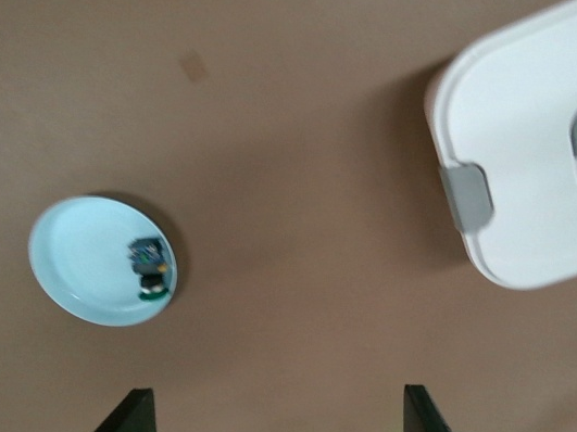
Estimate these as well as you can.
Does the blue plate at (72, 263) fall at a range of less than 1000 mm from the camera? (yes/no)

Yes

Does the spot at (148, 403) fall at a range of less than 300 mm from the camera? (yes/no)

Yes

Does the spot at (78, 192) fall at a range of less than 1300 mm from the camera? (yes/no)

Yes

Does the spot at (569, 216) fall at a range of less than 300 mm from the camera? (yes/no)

No

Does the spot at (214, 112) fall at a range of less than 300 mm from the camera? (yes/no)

No

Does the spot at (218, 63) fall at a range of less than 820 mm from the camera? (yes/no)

Yes

